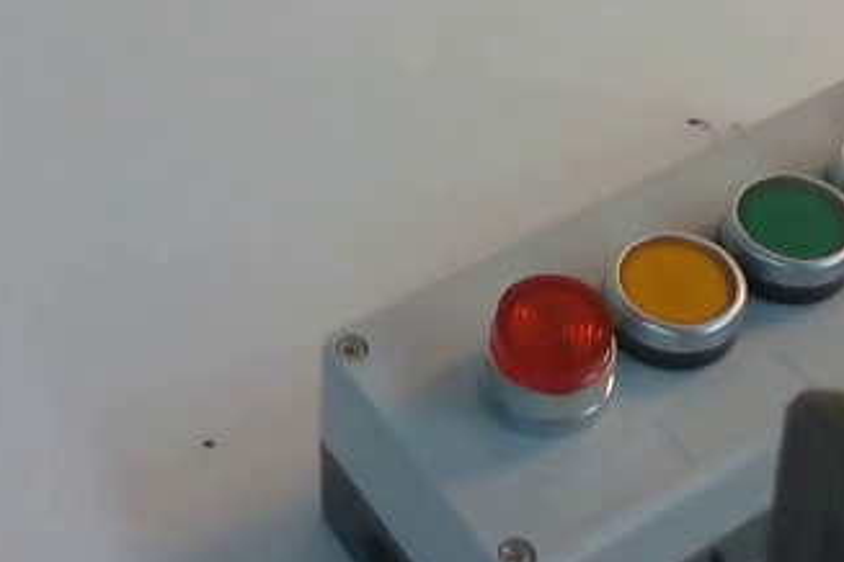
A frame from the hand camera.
Q1. How far from the camera would you say the button near (677, 290) is? (Unit: inches)
A1. 12.8 inches

Q2. Determine whether the button near (677, 290) is wider than 0.7 inches. True or false?
A2. True

